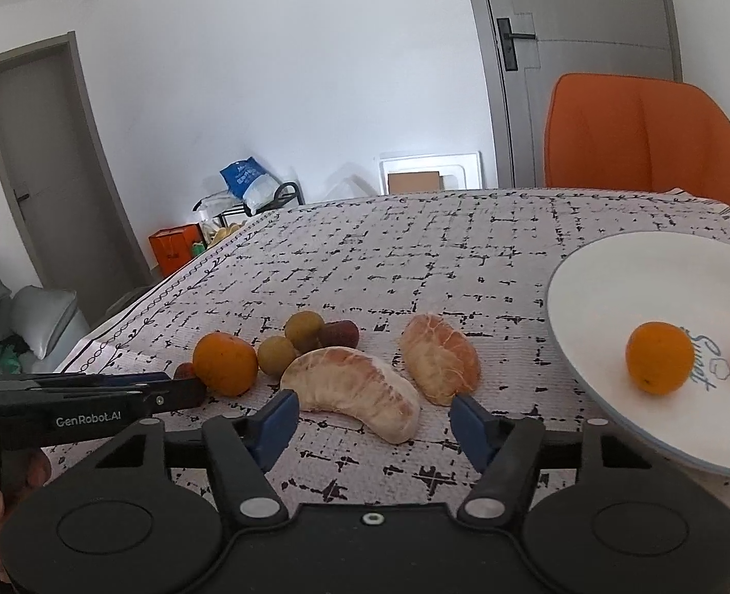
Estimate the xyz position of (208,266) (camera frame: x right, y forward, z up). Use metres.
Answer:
(-0.190, 0.439, 0.038)

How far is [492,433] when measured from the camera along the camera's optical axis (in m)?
0.09

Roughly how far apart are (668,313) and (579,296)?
7.1cm

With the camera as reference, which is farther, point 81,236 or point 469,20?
point 81,236

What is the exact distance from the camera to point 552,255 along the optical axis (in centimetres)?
28.4

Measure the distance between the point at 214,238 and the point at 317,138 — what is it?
0.85 m

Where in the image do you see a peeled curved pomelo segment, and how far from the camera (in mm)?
(355, 383), 197 mm

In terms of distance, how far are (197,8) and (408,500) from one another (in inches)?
92.53

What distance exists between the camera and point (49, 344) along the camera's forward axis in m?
1.14

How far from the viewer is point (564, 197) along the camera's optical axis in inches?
15.54

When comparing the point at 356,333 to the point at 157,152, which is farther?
the point at 157,152

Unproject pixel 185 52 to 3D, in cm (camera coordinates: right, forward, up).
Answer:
(-102.4, 167.5, 139.0)

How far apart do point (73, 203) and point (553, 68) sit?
280.5 cm

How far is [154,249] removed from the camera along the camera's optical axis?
2397 mm

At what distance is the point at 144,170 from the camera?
7.303 ft

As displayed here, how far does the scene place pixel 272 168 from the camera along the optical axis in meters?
1.94

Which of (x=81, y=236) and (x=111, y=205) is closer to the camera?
(x=81, y=236)

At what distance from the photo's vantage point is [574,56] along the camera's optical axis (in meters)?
1.14
